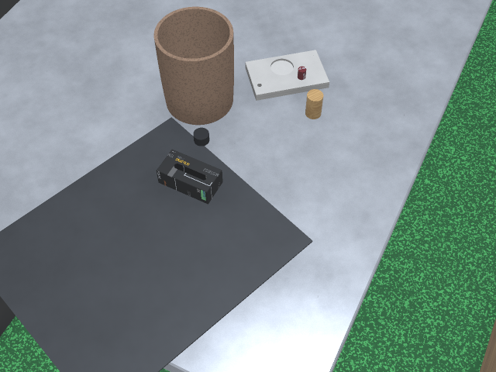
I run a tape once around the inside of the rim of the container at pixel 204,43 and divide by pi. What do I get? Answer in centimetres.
9.0 centimetres
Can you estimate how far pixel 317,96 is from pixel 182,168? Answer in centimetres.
20.4 centimetres
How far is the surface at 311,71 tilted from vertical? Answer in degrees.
90 deg
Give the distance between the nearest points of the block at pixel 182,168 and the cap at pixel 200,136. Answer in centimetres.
3.7 centimetres
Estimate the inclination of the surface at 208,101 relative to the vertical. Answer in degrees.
2 deg
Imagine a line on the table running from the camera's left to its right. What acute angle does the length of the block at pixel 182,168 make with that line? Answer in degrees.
27 deg
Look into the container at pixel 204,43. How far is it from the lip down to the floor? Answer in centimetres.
11.6 centimetres
